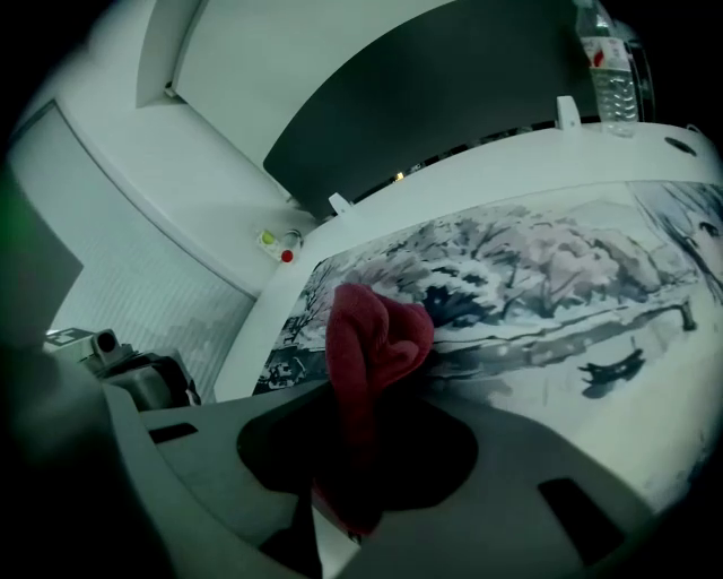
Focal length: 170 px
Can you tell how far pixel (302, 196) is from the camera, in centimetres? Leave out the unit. 43.2
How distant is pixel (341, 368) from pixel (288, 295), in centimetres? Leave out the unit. 29.6
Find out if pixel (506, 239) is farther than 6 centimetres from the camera yep
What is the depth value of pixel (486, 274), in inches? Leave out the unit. 4.4
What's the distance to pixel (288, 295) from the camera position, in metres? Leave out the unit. 0.345
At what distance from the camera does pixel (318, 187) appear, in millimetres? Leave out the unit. 396
